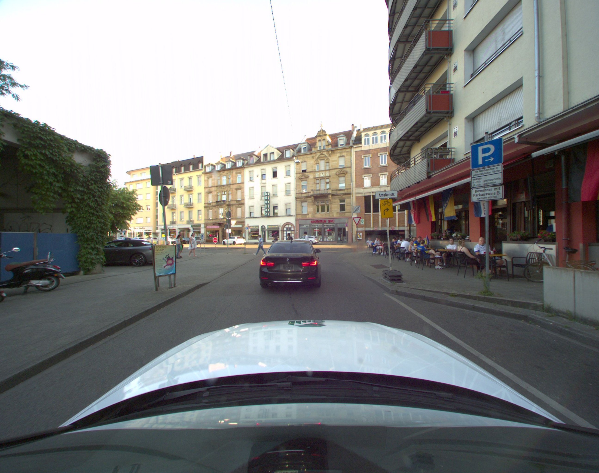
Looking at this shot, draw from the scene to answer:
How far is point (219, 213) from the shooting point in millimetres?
49106

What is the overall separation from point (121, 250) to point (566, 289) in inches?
623

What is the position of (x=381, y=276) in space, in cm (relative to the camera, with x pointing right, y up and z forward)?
(277, -145, 794)

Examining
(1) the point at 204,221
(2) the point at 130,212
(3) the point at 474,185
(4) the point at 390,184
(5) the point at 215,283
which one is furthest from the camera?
(1) the point at 204,221

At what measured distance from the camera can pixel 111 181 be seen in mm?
9616

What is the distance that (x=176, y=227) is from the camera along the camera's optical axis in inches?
2173

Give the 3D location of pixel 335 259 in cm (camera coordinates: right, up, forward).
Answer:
(204, -155, 1449)

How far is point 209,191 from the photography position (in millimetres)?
51101

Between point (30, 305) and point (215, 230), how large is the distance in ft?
156

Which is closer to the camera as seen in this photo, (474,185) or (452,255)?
(474,185)

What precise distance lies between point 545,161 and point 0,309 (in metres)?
13.8

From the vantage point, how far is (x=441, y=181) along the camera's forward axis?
1032 centimetres

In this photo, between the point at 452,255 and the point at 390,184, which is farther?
the point at 390,184

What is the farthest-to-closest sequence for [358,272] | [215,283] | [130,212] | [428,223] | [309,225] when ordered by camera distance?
[309,225]
[130,212]
[428,223]
[358,272]
[215,283]

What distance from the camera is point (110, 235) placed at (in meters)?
9.63

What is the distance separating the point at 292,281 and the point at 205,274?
518cm

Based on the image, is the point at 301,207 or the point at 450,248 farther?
the point at 301,207

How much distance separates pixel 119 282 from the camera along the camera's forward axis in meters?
7.36

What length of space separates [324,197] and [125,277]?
3492 cm

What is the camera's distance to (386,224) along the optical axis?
36761mm

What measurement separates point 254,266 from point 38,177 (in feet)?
29.9

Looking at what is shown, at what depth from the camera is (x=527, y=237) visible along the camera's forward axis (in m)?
7.62

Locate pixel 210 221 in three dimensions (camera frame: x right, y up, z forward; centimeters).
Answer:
(-2125, 302, 5098)
